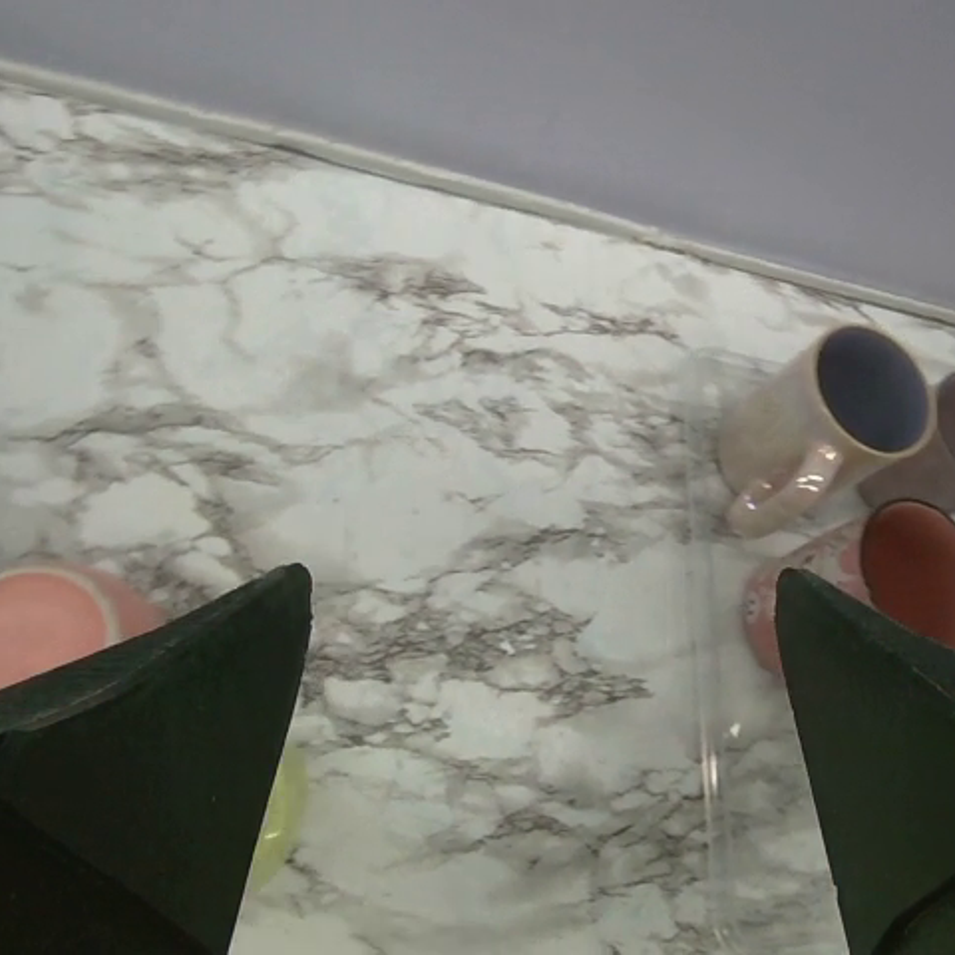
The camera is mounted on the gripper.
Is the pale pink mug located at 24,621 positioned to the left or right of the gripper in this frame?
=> left
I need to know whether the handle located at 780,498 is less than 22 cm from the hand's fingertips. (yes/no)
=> No.
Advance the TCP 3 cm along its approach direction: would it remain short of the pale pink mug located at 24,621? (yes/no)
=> Yes.
